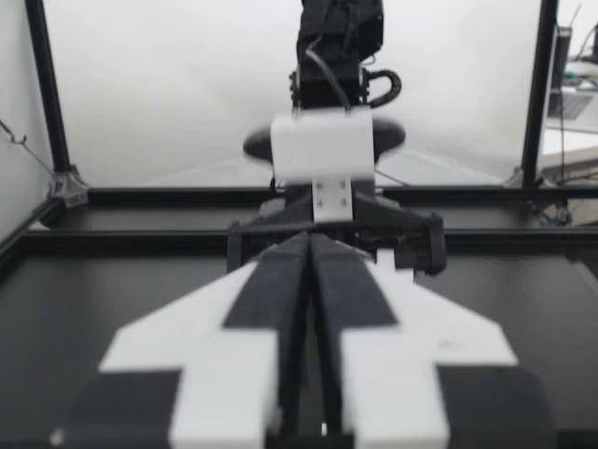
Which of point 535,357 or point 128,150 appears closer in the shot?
point 535,357

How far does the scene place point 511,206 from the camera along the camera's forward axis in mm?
875

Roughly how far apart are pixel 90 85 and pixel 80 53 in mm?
49

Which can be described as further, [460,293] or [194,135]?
[194,135]

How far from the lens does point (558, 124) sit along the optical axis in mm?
1210

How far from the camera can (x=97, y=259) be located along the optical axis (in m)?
0.761

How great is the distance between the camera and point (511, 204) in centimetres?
88.3

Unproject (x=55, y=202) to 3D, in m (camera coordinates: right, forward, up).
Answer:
(-0.363, 0.904, 0.032)

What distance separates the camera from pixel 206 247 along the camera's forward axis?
780mm

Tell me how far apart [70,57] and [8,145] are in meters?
0.177

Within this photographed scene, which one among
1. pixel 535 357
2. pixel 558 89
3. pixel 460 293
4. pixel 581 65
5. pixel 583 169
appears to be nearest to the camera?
pixel 535 357

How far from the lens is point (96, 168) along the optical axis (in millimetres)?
976

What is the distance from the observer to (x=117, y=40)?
0.902 metres

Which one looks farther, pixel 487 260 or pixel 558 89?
pixel 558 89

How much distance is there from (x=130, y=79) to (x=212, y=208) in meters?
0.240

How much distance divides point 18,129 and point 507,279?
26.22 inches

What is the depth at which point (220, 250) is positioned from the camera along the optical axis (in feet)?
2.528

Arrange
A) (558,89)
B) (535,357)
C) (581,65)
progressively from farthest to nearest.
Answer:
(581,65)
(558,89)
(535,357)

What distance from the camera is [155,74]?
93.3 cm

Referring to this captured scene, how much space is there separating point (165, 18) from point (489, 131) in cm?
52.6

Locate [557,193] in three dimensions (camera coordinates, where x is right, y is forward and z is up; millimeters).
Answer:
(390, 896, 47)

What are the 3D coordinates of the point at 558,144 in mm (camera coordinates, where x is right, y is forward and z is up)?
(473, 1078, 146)

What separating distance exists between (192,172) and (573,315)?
0.640 metres
